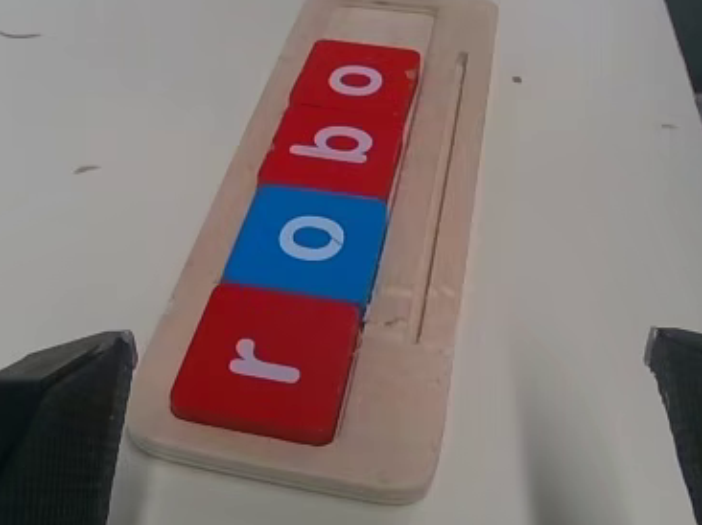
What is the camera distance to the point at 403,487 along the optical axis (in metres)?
0.143

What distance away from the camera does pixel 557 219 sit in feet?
0.643

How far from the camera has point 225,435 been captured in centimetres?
14.5

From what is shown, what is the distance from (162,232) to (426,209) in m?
0.065

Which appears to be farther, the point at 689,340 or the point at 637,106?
the point at 637,106

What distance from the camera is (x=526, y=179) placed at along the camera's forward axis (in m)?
0.206

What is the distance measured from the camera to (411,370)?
0.159 meters

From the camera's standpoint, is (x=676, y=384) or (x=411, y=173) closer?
(x=676, y=384)

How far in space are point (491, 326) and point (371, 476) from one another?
4.7 cm

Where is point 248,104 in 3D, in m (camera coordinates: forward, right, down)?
(0.217, -0.029, -0.045)

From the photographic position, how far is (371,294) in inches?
6.61

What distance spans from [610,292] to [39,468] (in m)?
0.143

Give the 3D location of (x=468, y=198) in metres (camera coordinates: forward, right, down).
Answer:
(0.196, 0.030, -0.016)

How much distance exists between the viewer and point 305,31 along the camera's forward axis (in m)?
0.243

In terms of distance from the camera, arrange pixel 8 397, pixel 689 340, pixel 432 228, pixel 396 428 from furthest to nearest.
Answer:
1. pixel 432 228
2. pixel 396 428
3. pixel 689 340
4. pixel 8 397

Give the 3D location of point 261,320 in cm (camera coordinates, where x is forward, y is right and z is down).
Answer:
(15.8, -1.9, 1.2)

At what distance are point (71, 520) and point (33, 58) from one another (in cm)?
19.2

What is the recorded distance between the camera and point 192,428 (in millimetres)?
146

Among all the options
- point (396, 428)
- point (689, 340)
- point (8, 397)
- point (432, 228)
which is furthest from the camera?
point (432, 228)

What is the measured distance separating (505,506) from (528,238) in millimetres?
71

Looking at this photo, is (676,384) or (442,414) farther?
(442,414)

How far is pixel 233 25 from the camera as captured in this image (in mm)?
245
